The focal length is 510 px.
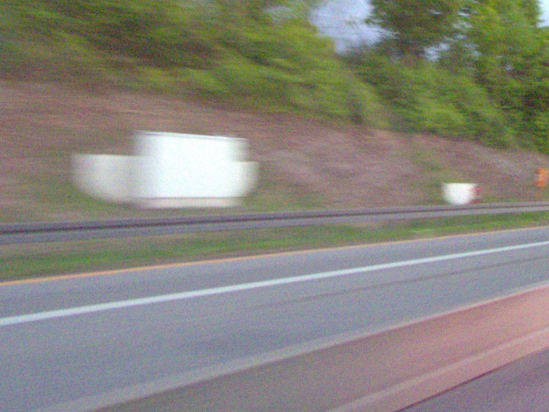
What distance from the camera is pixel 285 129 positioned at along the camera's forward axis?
20.0 metres

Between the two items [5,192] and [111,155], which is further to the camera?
[111,155]

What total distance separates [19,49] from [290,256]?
549 inches

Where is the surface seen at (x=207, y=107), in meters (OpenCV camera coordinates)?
(-2.49, -3.63, 19.65)

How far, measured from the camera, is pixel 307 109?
22.3 meters

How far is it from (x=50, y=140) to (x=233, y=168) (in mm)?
5124

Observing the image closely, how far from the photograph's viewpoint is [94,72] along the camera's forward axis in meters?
18.3

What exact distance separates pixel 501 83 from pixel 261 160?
2300 centimetres

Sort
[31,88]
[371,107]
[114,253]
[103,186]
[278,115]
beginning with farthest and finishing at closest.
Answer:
[371,107], [278,115], [31,88], [103,186], [114,253]

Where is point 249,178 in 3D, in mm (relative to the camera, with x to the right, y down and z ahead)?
(-770, -877, 17080)

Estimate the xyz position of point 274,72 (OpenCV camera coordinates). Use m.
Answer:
(0.03, -4.94, 19.43)

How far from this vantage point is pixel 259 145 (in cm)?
1849

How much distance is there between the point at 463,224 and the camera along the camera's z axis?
1427cm

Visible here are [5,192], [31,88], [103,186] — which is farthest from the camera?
[31,88]

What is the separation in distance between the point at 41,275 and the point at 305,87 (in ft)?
60.0

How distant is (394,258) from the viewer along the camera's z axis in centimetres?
945

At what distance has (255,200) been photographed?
16090 mm

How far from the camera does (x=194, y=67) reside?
2191cm

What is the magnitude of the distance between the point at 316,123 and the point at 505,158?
493 inches

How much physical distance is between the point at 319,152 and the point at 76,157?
28.1 ft

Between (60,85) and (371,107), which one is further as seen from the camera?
(371,107)

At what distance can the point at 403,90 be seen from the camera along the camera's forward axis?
87.7 feet

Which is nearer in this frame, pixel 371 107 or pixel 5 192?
pixel 5 192
